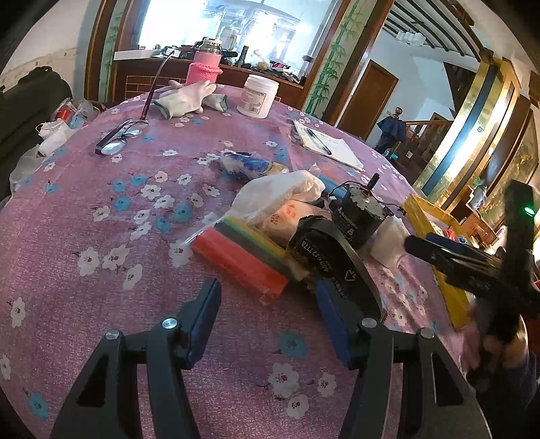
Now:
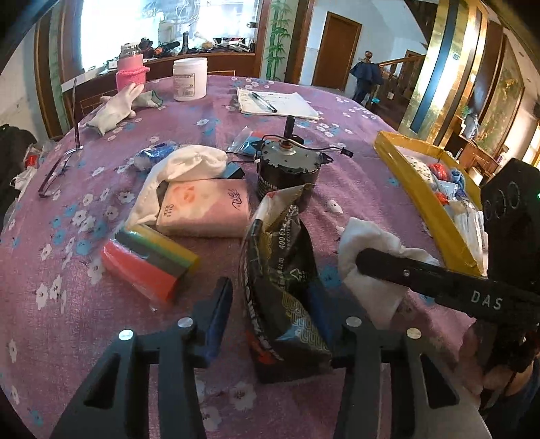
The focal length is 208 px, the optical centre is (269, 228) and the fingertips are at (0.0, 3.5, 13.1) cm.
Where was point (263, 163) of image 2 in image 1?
[346, 203]
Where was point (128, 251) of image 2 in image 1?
[237, 246]
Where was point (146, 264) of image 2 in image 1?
[262, 263]
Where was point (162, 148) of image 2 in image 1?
[252, 158]
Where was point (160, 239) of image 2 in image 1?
[269, 243]
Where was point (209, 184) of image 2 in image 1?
[305, 207]
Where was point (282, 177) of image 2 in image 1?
[360, 218]
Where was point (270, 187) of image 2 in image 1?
[350, 223]
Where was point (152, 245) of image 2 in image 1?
[266, 248]
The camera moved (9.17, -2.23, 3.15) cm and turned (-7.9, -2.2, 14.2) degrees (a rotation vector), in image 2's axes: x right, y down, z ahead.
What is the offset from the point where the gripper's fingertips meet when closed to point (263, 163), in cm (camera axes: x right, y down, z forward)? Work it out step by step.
In image 1: (346, 203)
Lens distortion: too large to triangulate
Depth ~ 17.7 cm
Right of the camera ~ -0.6 cm
Down from the camera ~ -5.7 cm
Offset = (right, down, depth) - fingertips = (-0.6, -5.7, 17.7) - (0.0, 3.5, 13.1) = (-0.6, -9.2, 4.6) cm
Between the fingers? no
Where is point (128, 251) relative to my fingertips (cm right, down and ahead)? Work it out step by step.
In image 1: (237, 246)
Lens distortion: too large to triangulate
Depth ~ 13.5 cm
Right of the camera ~ -11.1 cm
Down from the camera ~ 1.9 cm
Offset = (right, down, depth) - fingertips = (-11.1, 1.9, 13.5) - (0.0, 3.5, 13.1) = (-11.1, -1.6, 0.4) cm
Between the fingers? no
